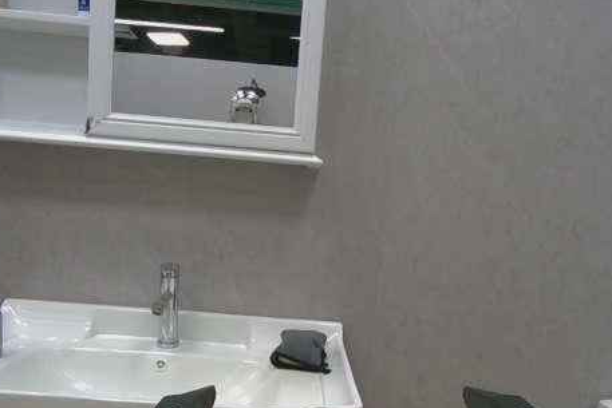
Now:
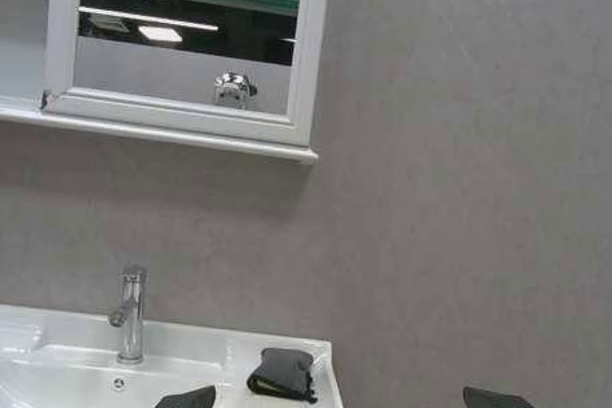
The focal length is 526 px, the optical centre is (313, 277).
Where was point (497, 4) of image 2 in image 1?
[476, 18]
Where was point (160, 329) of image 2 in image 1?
[192, 317]
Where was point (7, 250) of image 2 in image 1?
[59, 254]
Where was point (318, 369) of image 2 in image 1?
[331, 347]
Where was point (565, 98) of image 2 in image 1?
[542, 97]
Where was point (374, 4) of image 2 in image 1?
[367, 24]
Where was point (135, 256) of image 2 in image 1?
[169, 254]
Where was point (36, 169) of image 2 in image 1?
[81, 183]
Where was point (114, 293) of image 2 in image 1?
[152, 288]
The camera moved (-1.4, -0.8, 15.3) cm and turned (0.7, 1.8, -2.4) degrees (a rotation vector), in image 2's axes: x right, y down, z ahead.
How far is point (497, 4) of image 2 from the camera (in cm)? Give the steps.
Match in image 1: (476, 18)
Lens distortion: small
With the camera's turn undone = (476, 18) rotated by (-0.7, -1.8, 2.4) degrees = (468, 35)
Parallax in y = 35 - 4 = 31 px
Pixels from centre = 35 - 277 = -242 px
Depth = (focal length · move down - pixels from centre · move ahead) / parallax = (526 · (-0.8) - (-242) · 15.3) / 31 = (-420.8 - (-3702.6)) / 31 = 3281.8 / 31 = 105.9 cm
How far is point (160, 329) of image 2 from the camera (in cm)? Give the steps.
Match in image 1: (192, 317)
Lens distortion: small
With the camera's turn undone = (192, 317) rotated by (-0.7, -1.8, 2.4) degrees = (173, 318)
Parallax in x = 173 - 160 = 13 px
Pixels from centre = 173 - 313 = -140 px
Depth = (focal length · move right - pixels from centre · move ahead) / parallax = (526 · (-1.4) - (-140) · 15.3) / 13 = (-736.4 - (-2142)) / 13 = 1405.6 / 13 = 108.1 cm
